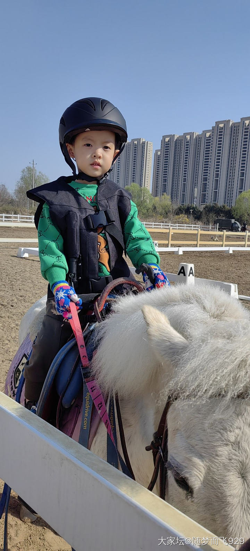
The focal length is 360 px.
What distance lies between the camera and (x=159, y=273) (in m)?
1.99

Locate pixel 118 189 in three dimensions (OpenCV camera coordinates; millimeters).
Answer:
(-42, -531, 2197)

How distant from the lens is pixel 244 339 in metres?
1.02

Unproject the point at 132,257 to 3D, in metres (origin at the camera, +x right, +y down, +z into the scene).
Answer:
(0.04, -0.11, 2.14)

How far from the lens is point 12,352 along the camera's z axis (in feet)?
15.5

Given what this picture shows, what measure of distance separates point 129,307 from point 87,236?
24.3 inches

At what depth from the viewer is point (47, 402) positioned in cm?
164

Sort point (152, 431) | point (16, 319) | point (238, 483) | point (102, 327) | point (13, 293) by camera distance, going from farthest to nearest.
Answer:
point (13, 293) → point (16, 319) → point (102, 327) → point (152, 431) → point (238, 483)

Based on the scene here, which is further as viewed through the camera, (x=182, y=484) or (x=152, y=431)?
(x=152, y=431)

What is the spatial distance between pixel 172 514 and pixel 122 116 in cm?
205

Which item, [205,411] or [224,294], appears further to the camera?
[224,294]

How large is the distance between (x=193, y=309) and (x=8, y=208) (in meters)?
43.0

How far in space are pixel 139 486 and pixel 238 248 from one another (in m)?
15.8

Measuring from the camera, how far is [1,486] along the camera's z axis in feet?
8.20

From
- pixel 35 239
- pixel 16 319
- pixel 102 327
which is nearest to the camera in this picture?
pixel 102 327

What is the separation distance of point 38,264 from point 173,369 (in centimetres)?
1067

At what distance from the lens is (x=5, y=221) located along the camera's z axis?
29.1 m

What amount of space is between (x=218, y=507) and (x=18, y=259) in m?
11.7

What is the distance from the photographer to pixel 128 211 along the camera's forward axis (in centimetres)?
216

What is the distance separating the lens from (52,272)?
6.05 ft

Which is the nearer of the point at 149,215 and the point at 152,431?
the point at 152,431

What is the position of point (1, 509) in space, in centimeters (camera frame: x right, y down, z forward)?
(-66, 125, 192)

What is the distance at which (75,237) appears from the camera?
6.26 feet
